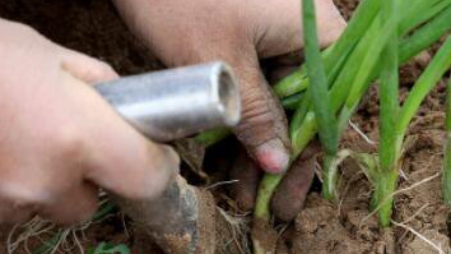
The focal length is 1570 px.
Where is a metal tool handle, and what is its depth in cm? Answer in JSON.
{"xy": [176, 100], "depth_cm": 52.2}
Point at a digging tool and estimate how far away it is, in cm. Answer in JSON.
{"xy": [181, 201], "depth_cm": 61.9}
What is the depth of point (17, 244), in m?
0.663
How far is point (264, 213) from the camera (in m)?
0.664
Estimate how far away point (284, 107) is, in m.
0.646
